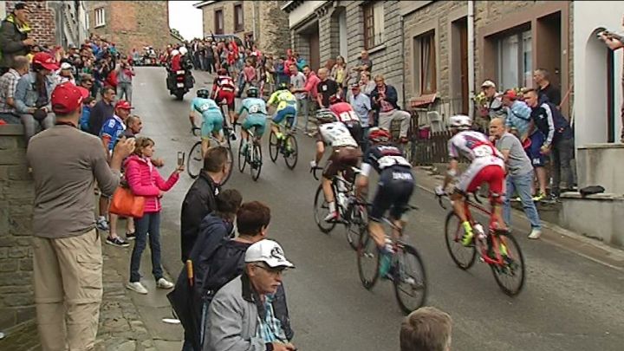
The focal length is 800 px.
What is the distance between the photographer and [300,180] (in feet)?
49.7

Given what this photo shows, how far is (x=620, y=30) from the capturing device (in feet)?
43.6

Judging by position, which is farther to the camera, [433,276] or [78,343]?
[433,276]

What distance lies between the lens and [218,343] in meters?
3.98

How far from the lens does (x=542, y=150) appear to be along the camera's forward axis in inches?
475

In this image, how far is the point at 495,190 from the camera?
29.0ft

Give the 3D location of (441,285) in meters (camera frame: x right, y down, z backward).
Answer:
(1.44, 1.22, -8.88)

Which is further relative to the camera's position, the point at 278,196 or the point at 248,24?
the point at 248,24

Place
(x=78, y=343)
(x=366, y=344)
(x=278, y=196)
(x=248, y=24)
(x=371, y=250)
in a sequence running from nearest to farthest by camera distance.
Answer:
(x=78, y=343) → (x=366, y=344) → (x=371, y=250) → (x=278, y=196) → (x=248, y=24)

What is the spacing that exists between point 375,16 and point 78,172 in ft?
75.4

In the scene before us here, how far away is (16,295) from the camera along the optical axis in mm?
7961

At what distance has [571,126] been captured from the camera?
14.4 metres

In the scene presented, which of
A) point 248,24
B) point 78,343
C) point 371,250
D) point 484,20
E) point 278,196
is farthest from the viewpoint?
point 248,24

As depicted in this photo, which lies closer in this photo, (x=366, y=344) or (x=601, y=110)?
(x=366, y=344)

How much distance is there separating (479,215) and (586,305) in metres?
2.80

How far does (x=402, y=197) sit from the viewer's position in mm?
8414

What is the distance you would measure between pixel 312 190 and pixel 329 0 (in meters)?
19.8

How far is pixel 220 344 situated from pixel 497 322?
4.31 metres

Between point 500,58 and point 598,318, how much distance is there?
11.6 m

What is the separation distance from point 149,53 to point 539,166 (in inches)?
1707

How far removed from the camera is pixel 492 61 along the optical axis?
1861 centimetres

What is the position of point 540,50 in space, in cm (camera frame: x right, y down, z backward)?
(462, -253, -1619)

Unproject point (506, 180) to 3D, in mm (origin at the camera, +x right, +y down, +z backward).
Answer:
(2745, 73, -11281)
